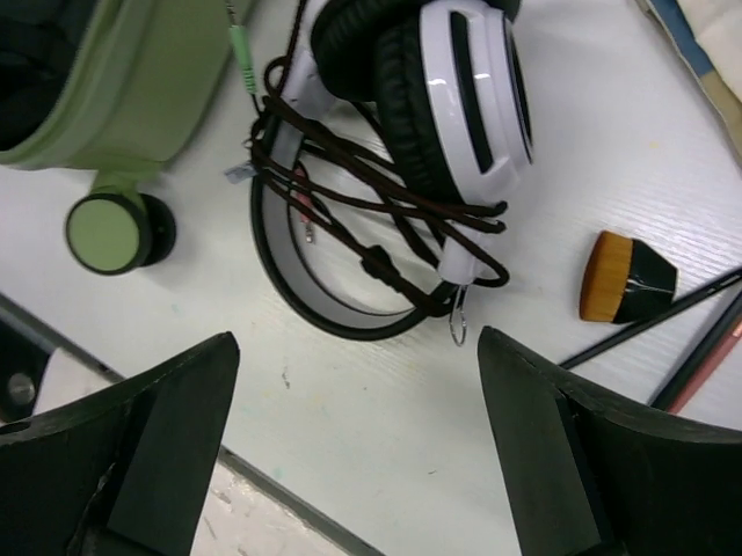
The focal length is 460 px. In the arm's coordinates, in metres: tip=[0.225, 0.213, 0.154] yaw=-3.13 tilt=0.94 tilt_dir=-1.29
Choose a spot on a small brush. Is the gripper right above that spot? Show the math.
Small brush: pixel (627, 278)
Spot straight below the gripper: (429, 319)
Gap right in the picture ≈ 0.096 m
Gap up in the picture ≈ 0.020 m
Picture right, in the arm's axes = (cos(yaw), sin(yaw)) = (cos(-3.13), sin(-3.13)) = (-1.000, -0.012)
Picture up, in the arm's axes = (-sin(yaw), cos(yaw)) = (0.012, -1.000)
Move = gap right × picture right + gap up × picture up = 0.096 × (-1.000, -0.012) + 0.020 × (0.012, -1.000) = (-0.096, -0.021) m
Target = tip + move = (0.225, 0.213) + (-0.096, -0.021) = (0.129, 0.192) m
Length of the move = √((-0.096)² + (-0.021)²) = 0.098 m
Lined up (within 0.02 m)? 0.098 ≥ 0.02, so no
